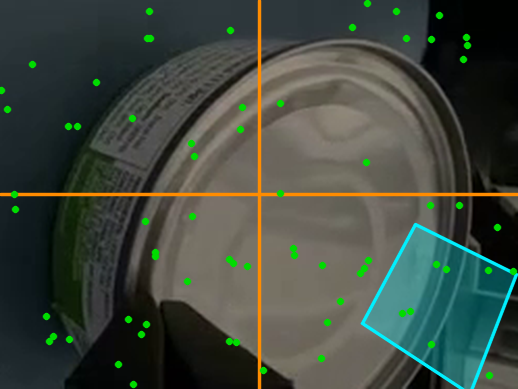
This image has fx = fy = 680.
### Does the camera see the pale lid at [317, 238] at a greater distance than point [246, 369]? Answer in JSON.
{"estimate": true}

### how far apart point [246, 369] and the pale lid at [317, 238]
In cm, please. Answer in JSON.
{"estimate_cm": 7.3}

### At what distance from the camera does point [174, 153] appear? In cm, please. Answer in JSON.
{"estimate_cm": 11.5}

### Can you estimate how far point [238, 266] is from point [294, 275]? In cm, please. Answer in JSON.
{"estimate_cm": 1.6}

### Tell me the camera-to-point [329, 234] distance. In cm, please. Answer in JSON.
{"estimate_cm": 15.2}

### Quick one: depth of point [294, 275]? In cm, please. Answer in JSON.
{"estimate_cm": 14.9}

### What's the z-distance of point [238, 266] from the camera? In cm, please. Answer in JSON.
{"estimate_cm": 13.7}

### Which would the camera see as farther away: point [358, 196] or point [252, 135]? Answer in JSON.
{"estimate": "point [358, 196]"}

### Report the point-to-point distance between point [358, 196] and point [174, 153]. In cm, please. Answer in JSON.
{"estimate_cm": 5.3}

